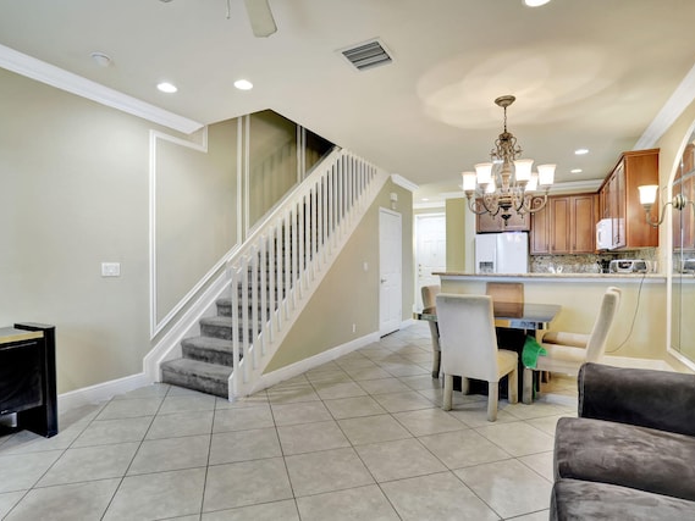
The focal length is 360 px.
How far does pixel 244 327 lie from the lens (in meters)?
3.21

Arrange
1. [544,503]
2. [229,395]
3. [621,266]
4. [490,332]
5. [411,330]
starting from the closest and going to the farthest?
[544,503]
[490,332]
[229,395]
[621,266]
[411,330]

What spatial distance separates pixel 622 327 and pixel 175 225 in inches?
198

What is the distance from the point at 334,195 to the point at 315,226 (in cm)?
56

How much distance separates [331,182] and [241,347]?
2227 mm

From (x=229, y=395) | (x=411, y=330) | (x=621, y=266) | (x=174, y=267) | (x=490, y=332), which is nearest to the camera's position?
(x=490, y=332)

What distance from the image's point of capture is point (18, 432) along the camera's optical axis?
8.41 feet

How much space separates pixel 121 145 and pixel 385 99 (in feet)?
7.83

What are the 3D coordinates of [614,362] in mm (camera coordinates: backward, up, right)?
(-4001, -1178, 3074)

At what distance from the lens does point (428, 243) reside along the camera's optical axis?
850cm

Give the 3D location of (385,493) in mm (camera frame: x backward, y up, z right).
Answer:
(-1858, -1213, 200)

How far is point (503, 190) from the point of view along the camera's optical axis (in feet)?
11.0

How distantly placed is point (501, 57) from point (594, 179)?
4.83 m

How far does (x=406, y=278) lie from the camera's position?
21.6 feet

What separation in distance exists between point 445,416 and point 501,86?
2.72 metres

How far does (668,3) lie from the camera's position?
193 cm

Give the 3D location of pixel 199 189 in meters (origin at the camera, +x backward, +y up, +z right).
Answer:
(-3.95, 0.77, -1.60)

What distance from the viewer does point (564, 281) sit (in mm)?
4195

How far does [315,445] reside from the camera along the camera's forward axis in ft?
7.76

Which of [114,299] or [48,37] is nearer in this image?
[48,37]

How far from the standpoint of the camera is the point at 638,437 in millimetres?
1456

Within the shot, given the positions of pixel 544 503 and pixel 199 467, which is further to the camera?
pixel 199 467
